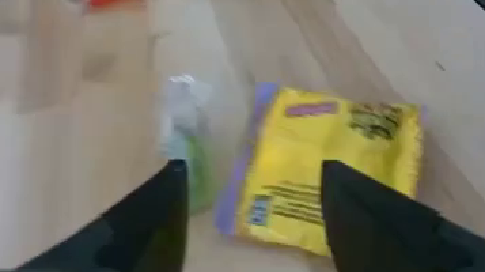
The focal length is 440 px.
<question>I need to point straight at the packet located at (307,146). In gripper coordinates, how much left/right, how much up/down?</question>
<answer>Right by 2.9 cm, then down by 2.7 cm.</answer>
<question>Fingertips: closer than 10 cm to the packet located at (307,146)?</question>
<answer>Yes.</answer>
